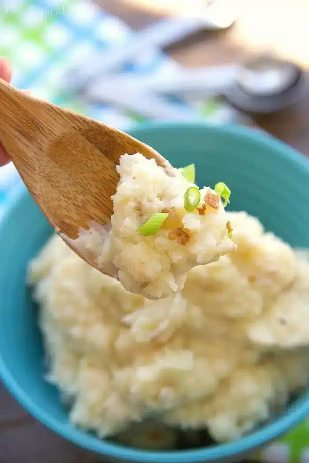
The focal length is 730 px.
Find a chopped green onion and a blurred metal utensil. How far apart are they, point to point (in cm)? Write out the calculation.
Chopped green onion: at (153, 224), depth ~ 28.4 cm
Blurred metal utensil: at (149, 41), depth ~ 53.3 cm
Difference across the image ~ 13.5 cm
Depth difference = 53.3 - 28.4 = 24.9 cm
Straight-line distance = sqrt(difference across the image**2 + depth difference**2) = sqrt(13.5**2 + 24.9**2) = 28.3 cm
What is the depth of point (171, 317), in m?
0.327
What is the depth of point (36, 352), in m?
0.370
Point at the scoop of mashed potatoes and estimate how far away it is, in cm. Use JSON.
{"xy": [169, 241], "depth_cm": 28.9}
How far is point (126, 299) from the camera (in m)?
0.338
